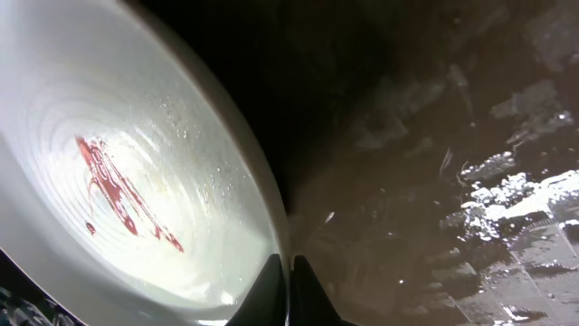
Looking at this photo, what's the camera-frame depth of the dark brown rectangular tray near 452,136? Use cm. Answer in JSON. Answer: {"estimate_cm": 7.4}
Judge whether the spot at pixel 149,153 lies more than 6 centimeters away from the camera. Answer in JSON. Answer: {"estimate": true}
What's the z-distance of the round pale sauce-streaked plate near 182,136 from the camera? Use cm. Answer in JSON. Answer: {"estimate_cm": 9.5}
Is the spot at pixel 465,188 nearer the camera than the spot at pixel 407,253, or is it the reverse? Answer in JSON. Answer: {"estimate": "spot at pixel 465,188"}
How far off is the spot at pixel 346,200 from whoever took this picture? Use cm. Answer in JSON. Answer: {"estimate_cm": 9.8}
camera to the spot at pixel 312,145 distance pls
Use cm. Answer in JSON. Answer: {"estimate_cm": 9.2}
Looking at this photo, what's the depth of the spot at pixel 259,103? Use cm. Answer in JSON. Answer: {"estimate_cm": 9.1}
